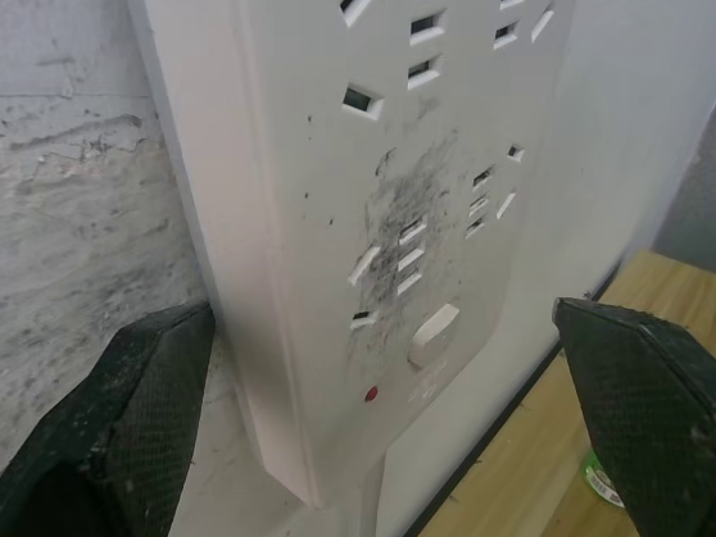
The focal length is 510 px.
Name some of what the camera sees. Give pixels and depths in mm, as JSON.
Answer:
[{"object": "power strip", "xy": [385, 165], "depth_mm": 94}]

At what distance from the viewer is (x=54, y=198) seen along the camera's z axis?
0.265ft

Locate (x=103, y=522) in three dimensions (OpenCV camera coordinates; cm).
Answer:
(-3.2, 3.1, 6.1)

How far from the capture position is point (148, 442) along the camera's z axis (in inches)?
2.70

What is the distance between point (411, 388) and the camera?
0.479 feet

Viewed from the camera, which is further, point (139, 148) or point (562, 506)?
point (562, 506)

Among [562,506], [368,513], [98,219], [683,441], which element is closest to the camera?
[683,441]

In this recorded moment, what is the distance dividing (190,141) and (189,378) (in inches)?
1.56

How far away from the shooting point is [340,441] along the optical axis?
0.405ft

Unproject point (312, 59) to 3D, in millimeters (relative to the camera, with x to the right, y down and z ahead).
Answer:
(-7, -30, 72)

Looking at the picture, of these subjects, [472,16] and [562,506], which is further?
[562,506]

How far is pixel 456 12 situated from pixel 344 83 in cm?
2.8

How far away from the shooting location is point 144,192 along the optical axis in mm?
92

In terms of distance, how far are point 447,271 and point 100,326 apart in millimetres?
81

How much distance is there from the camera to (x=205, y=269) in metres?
0.101

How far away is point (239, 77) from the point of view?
0.222ft

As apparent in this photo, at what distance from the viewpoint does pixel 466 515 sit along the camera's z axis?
13.10 inches

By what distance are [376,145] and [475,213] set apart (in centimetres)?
4.9
